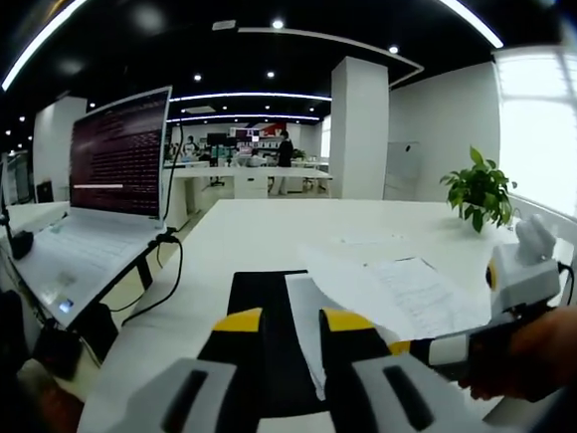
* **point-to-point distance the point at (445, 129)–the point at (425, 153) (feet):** 1.8
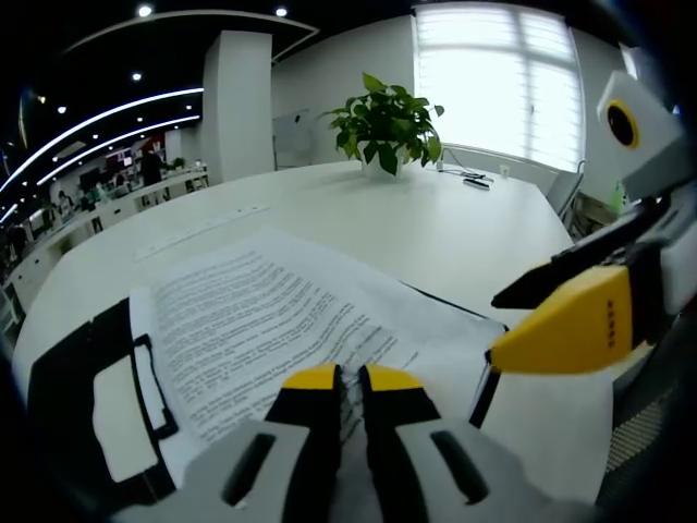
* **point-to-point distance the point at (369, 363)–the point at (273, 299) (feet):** 0.3
